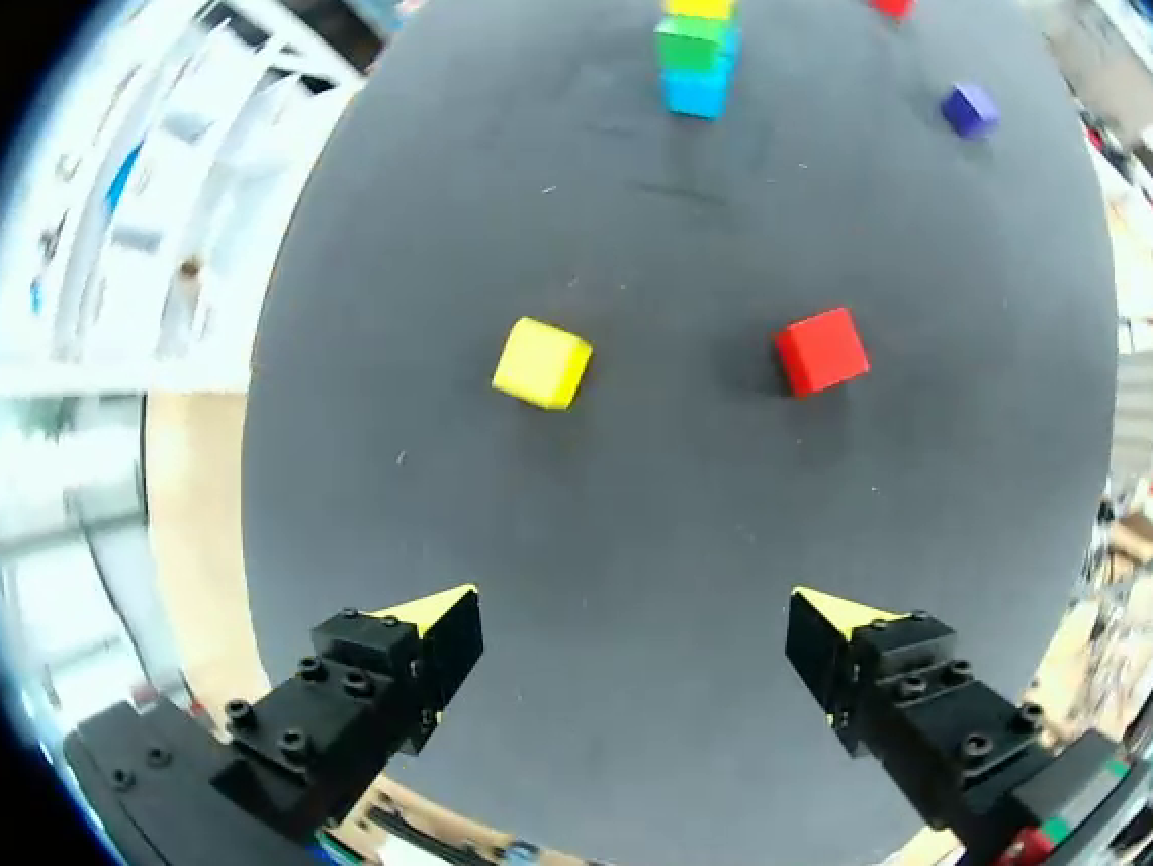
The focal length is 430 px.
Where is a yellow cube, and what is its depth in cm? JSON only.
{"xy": [543, 359], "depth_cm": 18.2}
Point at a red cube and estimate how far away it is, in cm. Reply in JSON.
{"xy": [822, 353], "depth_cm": 16.7}
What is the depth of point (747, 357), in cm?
20.0
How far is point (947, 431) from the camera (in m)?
0.186
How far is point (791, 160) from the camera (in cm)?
19.0
